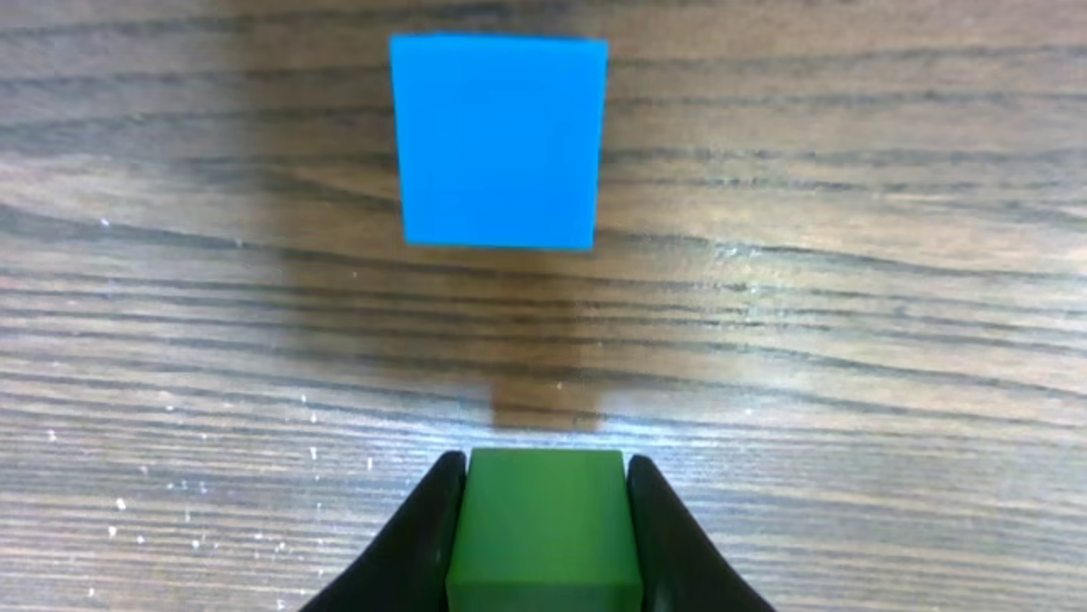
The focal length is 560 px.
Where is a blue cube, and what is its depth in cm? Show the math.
Position in the image: (496, 94)
Opposite edges: (492, 245), (499, 36)
Apparent size = √((499 − 492)² + (245 − 36)²) = 209 px
Real size ≈ 2.6 cm
Depth = focal length × real size ÷ apparent size = 560 × 2.6 ÷ 209 = 7.0 cm
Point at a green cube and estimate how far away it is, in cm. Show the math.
Position in the image: (546, 551)
Opposite edges: (457, 530), (632, 530)
Apparent size = 632 − 457 = 175 px
Real size ≈ 2.5 cm
Depth = focal length × real size ÷ apparent size = 560 × 2.5 ÷ 175 = 8.0 cm
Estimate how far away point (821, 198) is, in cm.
10.1
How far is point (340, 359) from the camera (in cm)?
11.7
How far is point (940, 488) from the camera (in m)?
0.131
